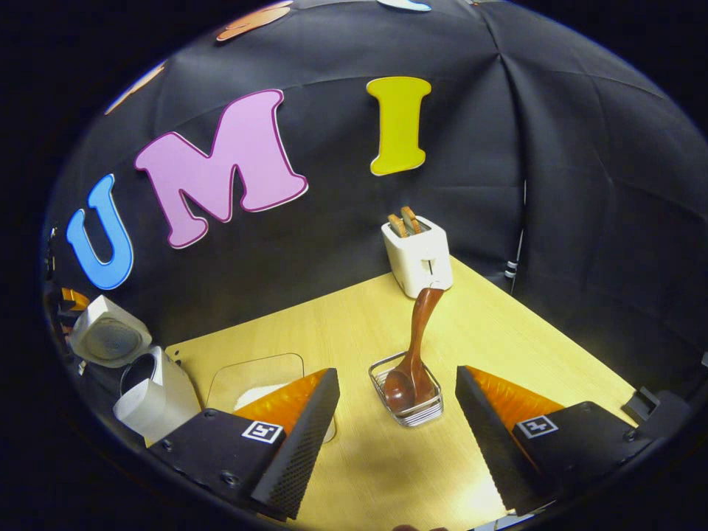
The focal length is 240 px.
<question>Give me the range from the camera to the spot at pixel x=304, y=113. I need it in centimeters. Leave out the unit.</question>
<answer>41.7</answer>
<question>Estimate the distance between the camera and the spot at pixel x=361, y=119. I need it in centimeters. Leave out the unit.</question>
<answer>45.9</answer>
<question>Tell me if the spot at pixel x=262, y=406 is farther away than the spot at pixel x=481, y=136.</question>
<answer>No</answer>
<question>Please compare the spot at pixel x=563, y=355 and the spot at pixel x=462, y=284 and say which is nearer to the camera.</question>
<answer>spot at pixel x=563, y=355</answer>
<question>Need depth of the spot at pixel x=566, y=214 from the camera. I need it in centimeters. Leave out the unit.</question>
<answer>44.8</answer>
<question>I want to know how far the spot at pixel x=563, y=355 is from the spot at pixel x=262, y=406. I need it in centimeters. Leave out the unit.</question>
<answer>46.1</answer>
